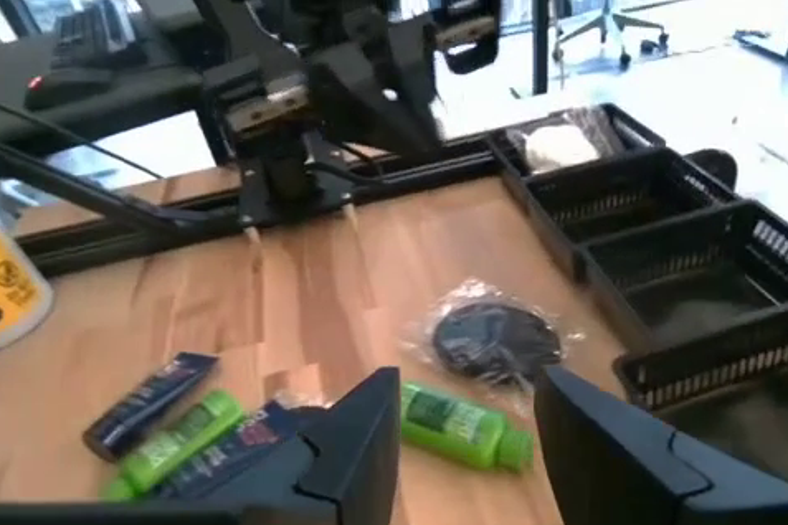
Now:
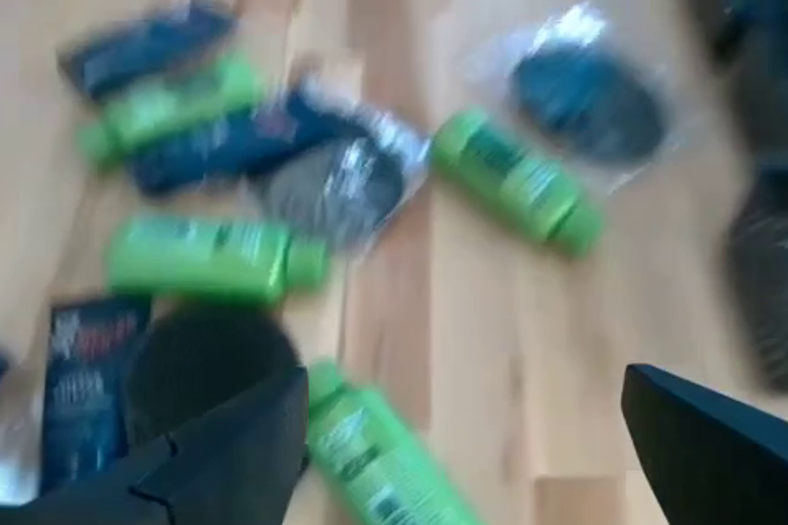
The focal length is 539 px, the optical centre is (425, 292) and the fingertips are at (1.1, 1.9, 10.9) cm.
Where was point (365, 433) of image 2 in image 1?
out of view
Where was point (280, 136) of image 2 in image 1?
[265, 439]
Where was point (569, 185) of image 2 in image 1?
[494, 416]
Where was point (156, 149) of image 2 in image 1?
[168, 481]
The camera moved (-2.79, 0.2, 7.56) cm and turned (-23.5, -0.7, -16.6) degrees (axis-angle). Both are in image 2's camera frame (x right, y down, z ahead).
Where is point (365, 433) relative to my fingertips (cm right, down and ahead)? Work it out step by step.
In image 1: out of view, so can't triangulate
Depth by eye ≈ 21.0 cm
Right of the camera = (x - centre x) × depth / focal length = (365 - 425) × 21.0 / 539 = -2.3 cm
Down from the camera = (y - centre y) × depth / focal length = (433 - 292) × 21.0 / 539 = 5.5 cm
Offset = (right, down, depth) - fingertips = (-2.3, 5.5, 21.0) - (1.1, 1.9, 10.9) = (-3.4, 3.6, 10.1) cm
Between the fingers? no
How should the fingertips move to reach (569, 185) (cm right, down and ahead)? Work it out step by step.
In image 1: (494, 416)
Lens distortion: small
Corrected for the turn = (494, 416) rotated by (23.5, 0.7, 16.6) degrees = (494, 210)
Parallax in x = 494 - 569 = -75 px
Pixels from centre = 494 - 425 = 69 px
Depth = (focal length × move right - pixels from centre × move ahead) / parallax = (539 × (-2.79) - 69 × 7.56) / (-75) = (-1503.81 - 521.64) / (-75) = -2025.45 / (-75) = 27.0 cm
Right of the camera = (x - centre x) × depth / focal length = (569 - 425) × 27.0 / 539 = 7.2 cm
Down from the camera = (y - centre y) × depth / focal length = (185 - 292) × 27.0 / 539 = -5.4 cm
Offset = (right, down, depth) - fingertips = (7.2, -5.4, 27.0) - (1.1, 1.9, 10.9) = (6.1, -7.3, 16.1) cm
Between the fingers? no
